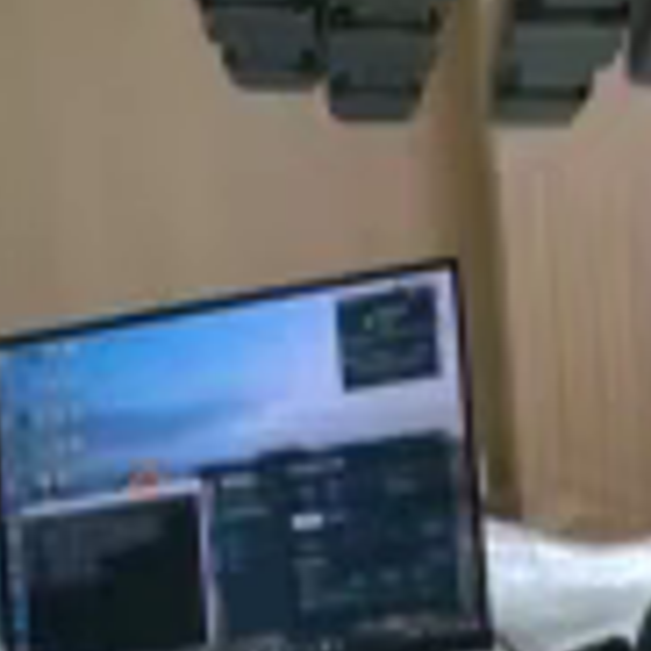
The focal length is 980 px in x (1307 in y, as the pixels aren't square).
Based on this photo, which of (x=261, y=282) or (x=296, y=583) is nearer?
(x=296, y=583)

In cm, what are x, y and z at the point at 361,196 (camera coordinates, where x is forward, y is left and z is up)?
(280.7, -10.1, 26.4)

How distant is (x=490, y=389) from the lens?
275.8cm

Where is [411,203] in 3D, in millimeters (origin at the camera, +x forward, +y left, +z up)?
(2807, -241, 250)

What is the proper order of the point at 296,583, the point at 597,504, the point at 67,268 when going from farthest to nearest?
the point at 67,268
the point at 597,504
the point at 296,583

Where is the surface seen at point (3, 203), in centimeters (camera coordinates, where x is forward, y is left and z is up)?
(279.3, 88.9, 24.6)

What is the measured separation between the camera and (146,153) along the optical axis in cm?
280.4

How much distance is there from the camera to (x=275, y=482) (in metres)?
1.065

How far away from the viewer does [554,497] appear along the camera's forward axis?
99.40 inches

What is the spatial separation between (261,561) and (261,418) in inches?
4.63

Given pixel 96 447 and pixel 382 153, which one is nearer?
pixel 96 447

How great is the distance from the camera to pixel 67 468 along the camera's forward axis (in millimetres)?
1094

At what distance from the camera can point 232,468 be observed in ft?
3.521

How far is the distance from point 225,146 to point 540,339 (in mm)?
957

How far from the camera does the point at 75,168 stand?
110.20 inches

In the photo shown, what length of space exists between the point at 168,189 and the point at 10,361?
1.718m

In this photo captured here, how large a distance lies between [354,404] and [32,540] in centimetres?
37.7

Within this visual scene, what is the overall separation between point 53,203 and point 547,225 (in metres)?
1.344

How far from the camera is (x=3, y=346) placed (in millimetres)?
1119

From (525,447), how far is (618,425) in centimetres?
25.2

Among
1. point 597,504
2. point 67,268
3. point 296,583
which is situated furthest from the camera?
point 67,268

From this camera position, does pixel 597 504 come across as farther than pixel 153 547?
Yes

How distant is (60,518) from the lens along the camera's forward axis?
1.088 m
